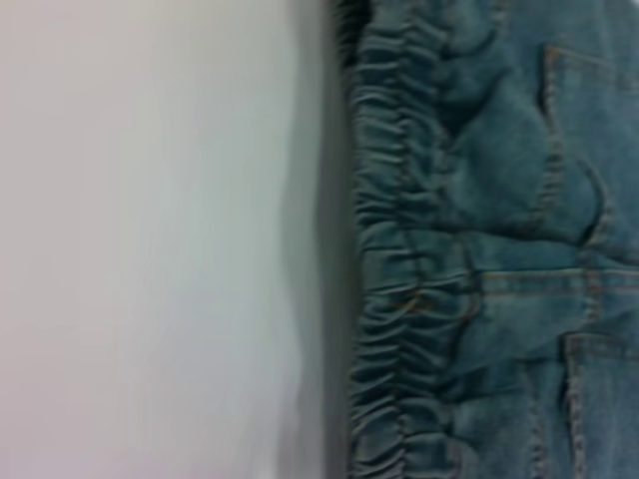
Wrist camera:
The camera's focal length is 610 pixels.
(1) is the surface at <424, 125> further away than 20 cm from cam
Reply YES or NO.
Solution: YES
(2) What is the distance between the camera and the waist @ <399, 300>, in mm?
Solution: 220
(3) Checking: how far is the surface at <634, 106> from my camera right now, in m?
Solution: 0.365
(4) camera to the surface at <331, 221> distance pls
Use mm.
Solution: 219
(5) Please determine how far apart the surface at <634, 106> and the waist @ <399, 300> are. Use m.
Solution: 0.239
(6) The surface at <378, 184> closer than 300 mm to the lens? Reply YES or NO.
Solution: YES
